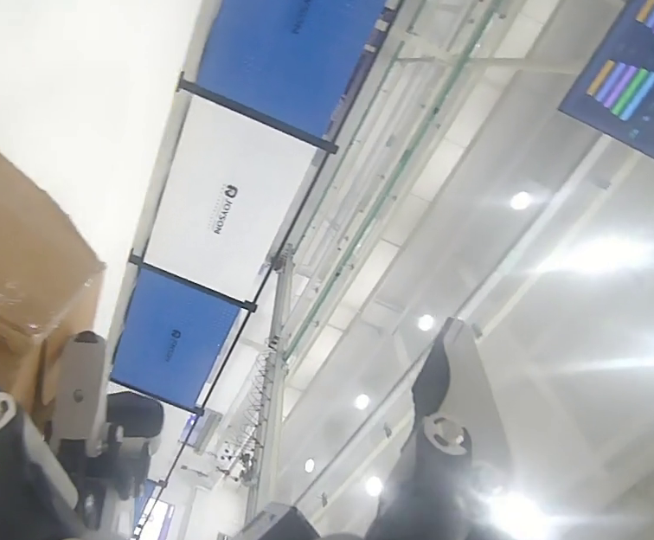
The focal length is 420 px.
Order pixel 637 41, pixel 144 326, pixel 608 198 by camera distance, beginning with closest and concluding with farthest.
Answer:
pixel 637 41 < pixel 144 326 < pixel 608 198

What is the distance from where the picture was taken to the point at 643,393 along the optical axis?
14.878 ft

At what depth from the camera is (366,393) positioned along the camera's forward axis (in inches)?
255.72

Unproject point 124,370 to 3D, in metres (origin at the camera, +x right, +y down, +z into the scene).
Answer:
(-2.028, 1.018, 3.844)

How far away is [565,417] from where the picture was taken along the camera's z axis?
500.7 cm

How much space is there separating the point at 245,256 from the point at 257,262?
110 mm

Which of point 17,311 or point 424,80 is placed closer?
point 17,311

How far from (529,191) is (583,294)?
3.872 ft

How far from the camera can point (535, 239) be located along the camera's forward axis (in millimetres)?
4745

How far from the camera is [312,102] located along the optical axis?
2911 millimetres

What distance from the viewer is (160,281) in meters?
3.44

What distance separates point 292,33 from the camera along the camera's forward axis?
273.3cm

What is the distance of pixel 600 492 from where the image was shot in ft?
16.26

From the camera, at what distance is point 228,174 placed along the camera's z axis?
307.9 centimetres

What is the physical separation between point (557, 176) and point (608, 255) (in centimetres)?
91.0

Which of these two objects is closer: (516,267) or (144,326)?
(144,326)

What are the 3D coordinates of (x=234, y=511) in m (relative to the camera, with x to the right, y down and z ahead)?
(-1.669, 4.598, 7.386)

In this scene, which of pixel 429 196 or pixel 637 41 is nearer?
pixel 637 41

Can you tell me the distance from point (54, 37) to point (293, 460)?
7889 mm

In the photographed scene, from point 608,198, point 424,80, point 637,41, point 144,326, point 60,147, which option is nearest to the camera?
point 60,147

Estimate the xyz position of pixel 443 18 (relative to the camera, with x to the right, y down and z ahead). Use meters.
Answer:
(1.189, -2.612, 4.801)

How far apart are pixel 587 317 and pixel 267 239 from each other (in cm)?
343.4

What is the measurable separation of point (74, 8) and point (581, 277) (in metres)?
5.20
